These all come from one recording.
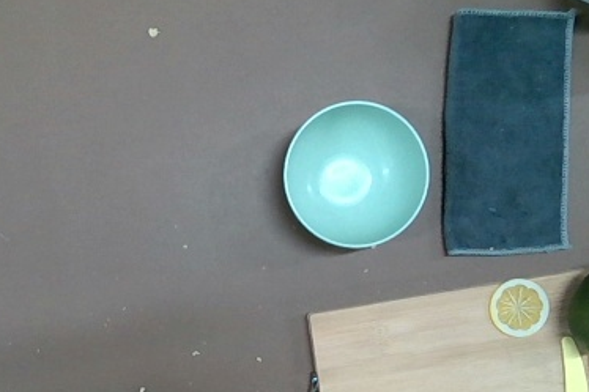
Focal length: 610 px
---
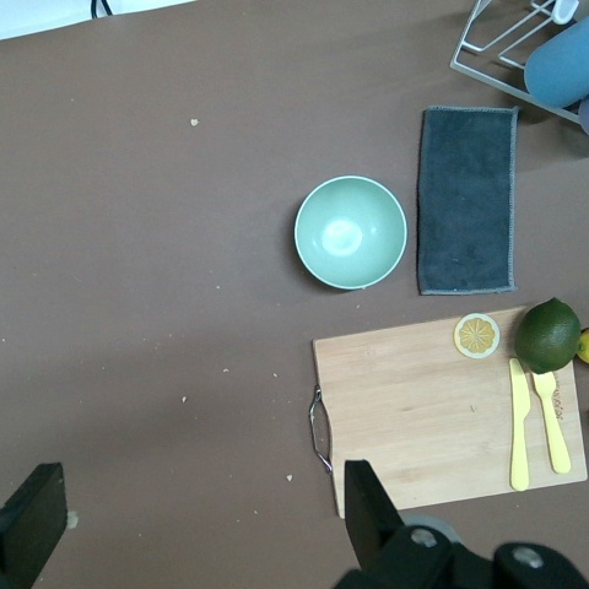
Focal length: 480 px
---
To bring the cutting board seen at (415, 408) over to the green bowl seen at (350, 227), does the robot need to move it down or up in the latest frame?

up

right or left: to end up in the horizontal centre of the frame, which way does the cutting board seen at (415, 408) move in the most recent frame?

left

